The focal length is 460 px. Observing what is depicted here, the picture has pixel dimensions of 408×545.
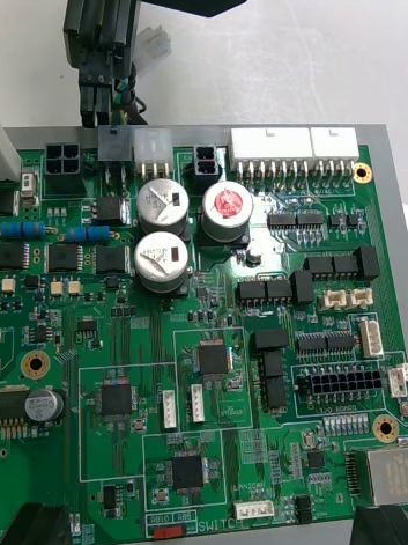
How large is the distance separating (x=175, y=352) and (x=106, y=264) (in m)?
0.04

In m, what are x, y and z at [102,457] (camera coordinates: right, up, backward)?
(-0.033, -0.060, -0.144)

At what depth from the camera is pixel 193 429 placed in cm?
14.9

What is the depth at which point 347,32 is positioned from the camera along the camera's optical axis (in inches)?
16.26

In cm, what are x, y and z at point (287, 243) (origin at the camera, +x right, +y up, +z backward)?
(3.2, 1.1, -17.2)

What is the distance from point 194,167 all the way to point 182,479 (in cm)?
10.6

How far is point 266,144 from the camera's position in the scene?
17.5 centimetres

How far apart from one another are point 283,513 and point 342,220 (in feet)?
0.36

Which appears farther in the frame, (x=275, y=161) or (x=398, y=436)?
(x=275, y=161)

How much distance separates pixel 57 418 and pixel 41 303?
0.04 m

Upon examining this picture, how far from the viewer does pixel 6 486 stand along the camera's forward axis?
13.9 cm

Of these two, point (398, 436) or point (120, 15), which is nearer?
point (398, 436)

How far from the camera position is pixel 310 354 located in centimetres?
15.9

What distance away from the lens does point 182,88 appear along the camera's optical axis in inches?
14.89

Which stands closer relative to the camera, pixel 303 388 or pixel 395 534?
pixel 395 534

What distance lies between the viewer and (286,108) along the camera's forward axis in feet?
1.25

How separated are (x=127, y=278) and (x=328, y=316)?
74 millimetres

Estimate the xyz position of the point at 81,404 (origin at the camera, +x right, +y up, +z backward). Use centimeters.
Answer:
(-4.0, -4.4, -14.8)

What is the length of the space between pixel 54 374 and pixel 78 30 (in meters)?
0.12

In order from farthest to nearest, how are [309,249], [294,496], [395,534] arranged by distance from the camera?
[309,249]
[294,496]
[395,534]

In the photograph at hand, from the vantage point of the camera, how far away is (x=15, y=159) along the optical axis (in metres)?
0.17

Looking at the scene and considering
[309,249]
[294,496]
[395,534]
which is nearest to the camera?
[395,534]

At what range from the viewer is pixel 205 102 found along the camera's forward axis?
37.6 centimetres
